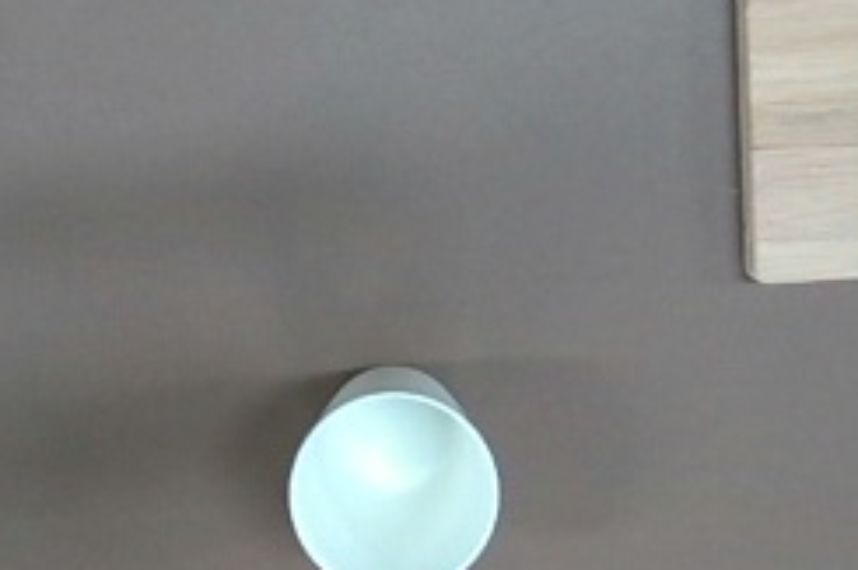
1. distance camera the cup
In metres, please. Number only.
0.55
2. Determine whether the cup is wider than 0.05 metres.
yes
